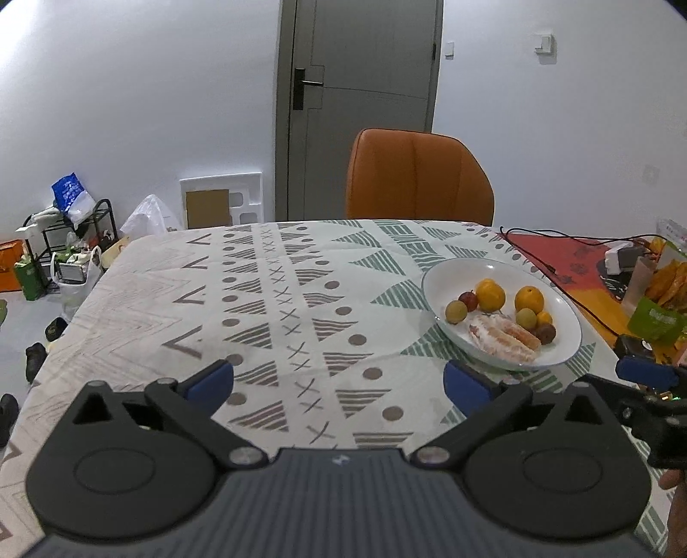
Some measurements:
Q: Taking the spot at (520, 172) as the closer one, how much farther is the spot at (132, 165)?
A: 0.32 m
Q: Taking the spot at (520, 391) as the closer one, how much farther is the spot at (256, 141)?
A: 1.42 m
Q: the depth at the spot at (272, 187)?
A: 1.65 m
Q: How far into the scene is the spot at (395, 93), counting from the camera?
A: 1.50 m
Q: what depth is the spot at (152, 131) at
A: 1.32 m
Q: Can you estimate how far the spot at (132, 165) is from the spot at (520, 391)?
A: 1.89 m
